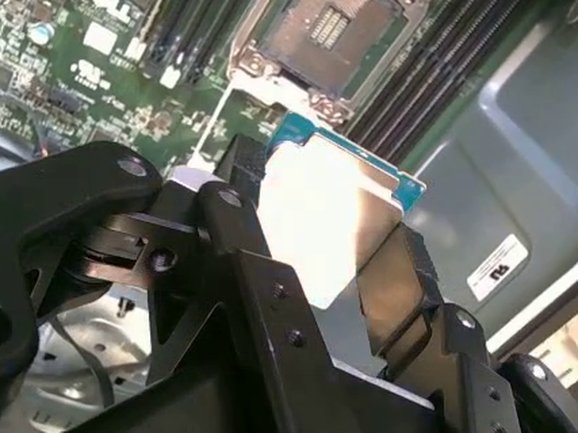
**Question:** From where this photo was taken, how far away is the surface at x=169, y=325 (centimeters)? Answer in JSON.
**Answer:** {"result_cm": 10.6}

**Question:** Give me the range from the camera to the surface at x=318, y=420. Measure in centimeters. Answer in JSON.
**Answer:** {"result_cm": 6.7}

**Question:** Quick one: depth of the surface at x=241, y=347 (centimeters)? Answer in JSON.
**Answer:** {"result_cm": 7.9}

**Question:** Camera-wise, the surface at x=10, y=412 or the surface at x=299, y=104, which is closer? Answer in JSON.
**Answer:** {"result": "surface at x=10, y=412"}

